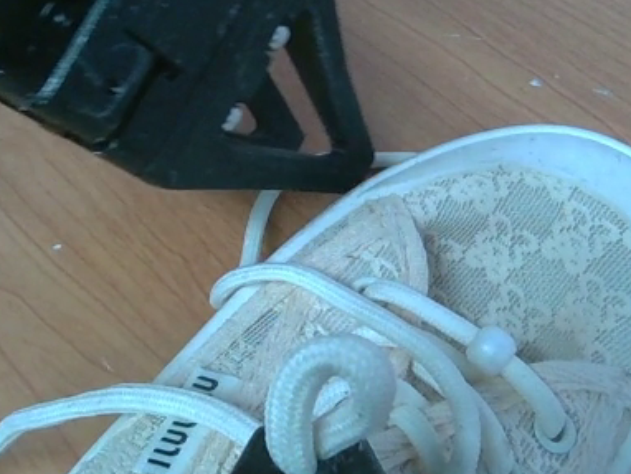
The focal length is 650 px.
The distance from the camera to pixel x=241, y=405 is 12 cm.
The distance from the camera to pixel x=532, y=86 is 25 cm.
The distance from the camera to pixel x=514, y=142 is 17 cm.
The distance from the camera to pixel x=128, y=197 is 21 cm.
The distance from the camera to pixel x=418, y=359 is 13 cm.
